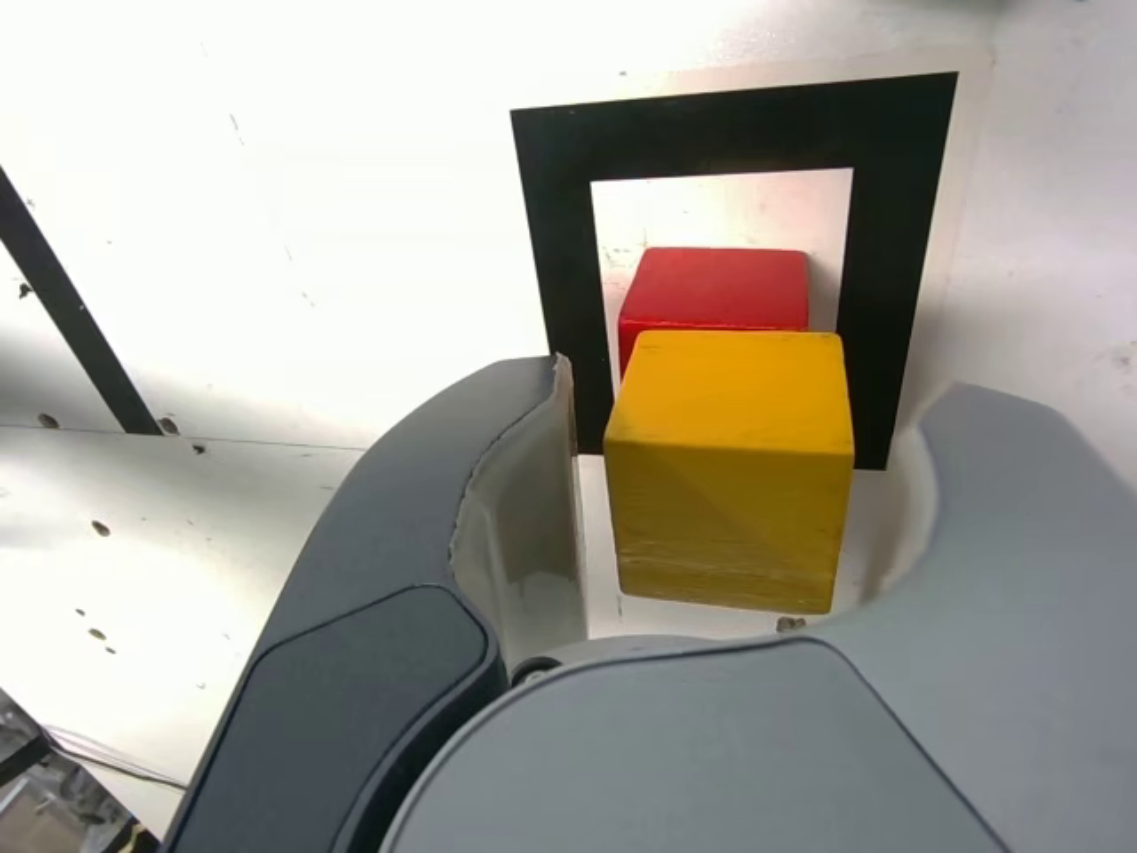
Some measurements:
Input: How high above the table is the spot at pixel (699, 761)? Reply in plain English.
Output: Its height is 14.3 cm.
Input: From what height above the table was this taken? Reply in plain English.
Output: It's 17.0 cm up.
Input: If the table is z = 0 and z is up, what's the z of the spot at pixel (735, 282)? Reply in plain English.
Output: Its height is 2.0 cm.
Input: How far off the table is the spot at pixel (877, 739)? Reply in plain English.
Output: Its height is 13.9 cm.
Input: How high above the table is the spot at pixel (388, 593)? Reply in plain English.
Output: Its height is 12.9 cm.
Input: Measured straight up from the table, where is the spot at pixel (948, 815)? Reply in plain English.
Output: Its height is 14.3 cm.
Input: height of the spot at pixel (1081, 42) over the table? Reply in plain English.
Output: Its height is 0.0 cm.
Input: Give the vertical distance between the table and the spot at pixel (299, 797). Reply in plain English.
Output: It's 15.0 cm up.
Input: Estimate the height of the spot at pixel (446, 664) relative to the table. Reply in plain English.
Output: Its height is 13.6 cm.
